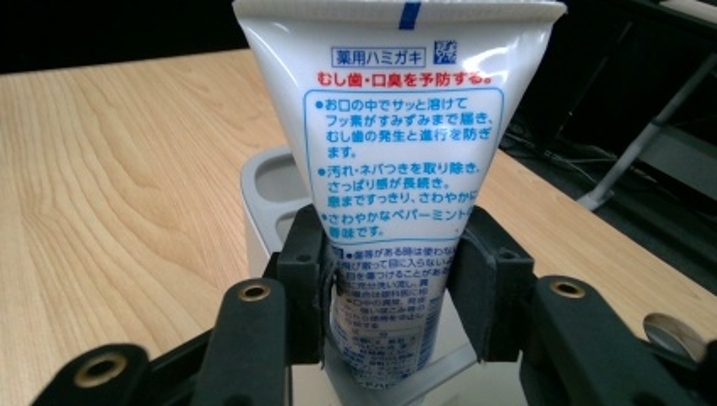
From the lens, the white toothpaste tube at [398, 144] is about 7.4 centimetres away.
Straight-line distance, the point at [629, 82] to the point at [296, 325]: 189.1 centimetres.
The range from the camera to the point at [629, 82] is 149.8 centimetres.
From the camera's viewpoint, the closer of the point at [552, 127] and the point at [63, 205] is the point at [63, 205].
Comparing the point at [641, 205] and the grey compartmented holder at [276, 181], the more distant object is the point at [641, 205].
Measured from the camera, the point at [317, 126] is 7.2 centimetres away.
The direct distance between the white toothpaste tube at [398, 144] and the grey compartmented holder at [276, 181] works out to 9.9 centimetres.
